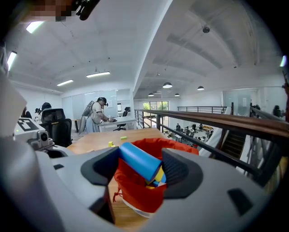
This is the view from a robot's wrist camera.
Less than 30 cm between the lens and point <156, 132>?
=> no
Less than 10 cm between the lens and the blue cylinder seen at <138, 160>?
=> yes
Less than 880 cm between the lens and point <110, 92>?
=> yes
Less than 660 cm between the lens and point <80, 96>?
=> yes
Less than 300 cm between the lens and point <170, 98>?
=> no
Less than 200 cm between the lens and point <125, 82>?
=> no
